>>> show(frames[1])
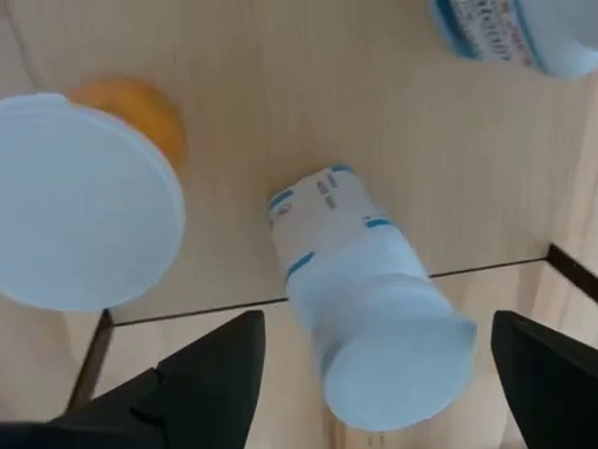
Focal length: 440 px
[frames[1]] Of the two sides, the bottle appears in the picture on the right.
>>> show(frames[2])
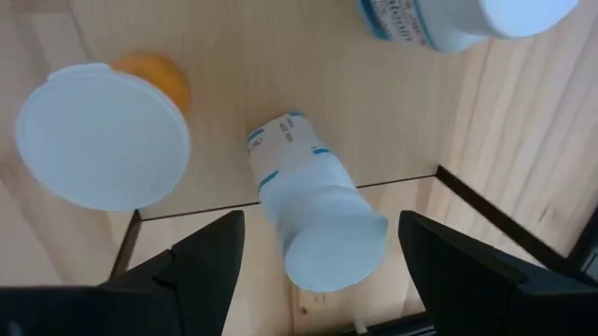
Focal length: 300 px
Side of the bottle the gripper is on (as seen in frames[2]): left
